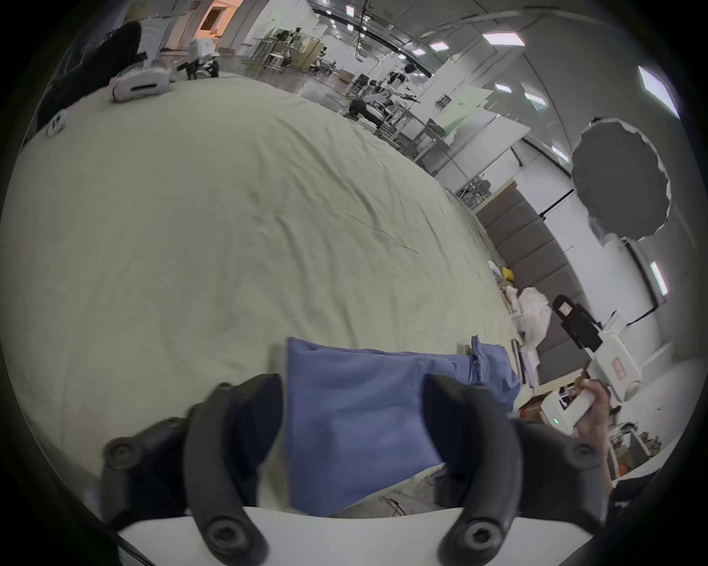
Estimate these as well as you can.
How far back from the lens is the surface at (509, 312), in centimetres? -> Approximately 67.7 centimetres.
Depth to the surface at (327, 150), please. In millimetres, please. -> Around 423 millimetres.
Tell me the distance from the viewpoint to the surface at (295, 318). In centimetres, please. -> Roughly 18.8 centimetres.
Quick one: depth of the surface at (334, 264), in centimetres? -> It's 25.3 centimetres away.
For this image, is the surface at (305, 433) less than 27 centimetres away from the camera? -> Yep.
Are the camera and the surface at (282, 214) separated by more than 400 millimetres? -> Nope.
